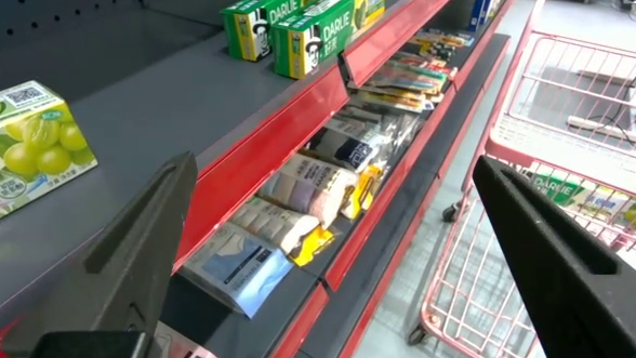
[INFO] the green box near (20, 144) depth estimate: 187mm.
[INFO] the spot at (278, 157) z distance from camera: 285mm.
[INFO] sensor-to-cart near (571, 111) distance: 1984mm.
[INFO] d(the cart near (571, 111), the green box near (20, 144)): 2410mm.
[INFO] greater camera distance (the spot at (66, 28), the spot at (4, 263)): The spot at (66, 28).
